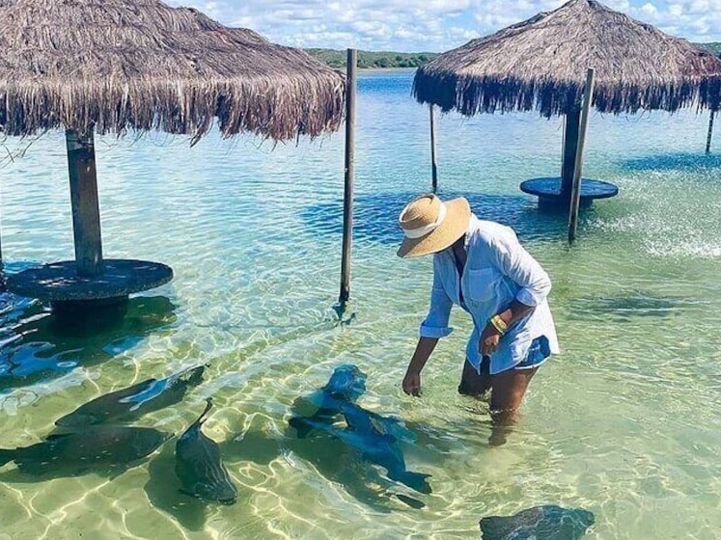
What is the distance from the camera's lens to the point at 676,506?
13.3ft

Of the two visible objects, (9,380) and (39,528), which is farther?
(9,380)

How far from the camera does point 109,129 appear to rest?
554 centimetres

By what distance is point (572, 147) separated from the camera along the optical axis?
37.7 ft

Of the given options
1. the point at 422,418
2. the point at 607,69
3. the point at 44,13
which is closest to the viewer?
the point at 422,418

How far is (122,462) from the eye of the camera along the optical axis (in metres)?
4.34

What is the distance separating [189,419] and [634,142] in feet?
64.1

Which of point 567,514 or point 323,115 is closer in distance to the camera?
point 567,514

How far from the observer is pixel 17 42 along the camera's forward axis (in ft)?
18.3

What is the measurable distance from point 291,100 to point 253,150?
13.1 metres

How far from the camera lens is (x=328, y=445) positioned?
15.3 ft

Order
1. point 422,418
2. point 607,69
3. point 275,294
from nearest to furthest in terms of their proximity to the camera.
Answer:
1. point 422,418
2. point 275,294
3. point 607,69

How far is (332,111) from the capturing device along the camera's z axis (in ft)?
21.5

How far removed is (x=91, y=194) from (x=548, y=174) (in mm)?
11901

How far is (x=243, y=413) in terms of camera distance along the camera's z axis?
5.13 metres

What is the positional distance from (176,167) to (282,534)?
13.4m

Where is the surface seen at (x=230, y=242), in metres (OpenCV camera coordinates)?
(-1.73, -0.37, 9.64)

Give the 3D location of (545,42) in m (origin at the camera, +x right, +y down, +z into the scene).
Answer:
(2.85, -3.49, 11.11)

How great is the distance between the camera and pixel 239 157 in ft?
58.2

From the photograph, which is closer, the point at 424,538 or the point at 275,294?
the point at 424,538

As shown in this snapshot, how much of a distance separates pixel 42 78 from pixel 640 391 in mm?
4973

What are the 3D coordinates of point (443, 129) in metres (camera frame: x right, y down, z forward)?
(2.95, -4.99, 25.76)

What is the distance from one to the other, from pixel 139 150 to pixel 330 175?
19.5 feet
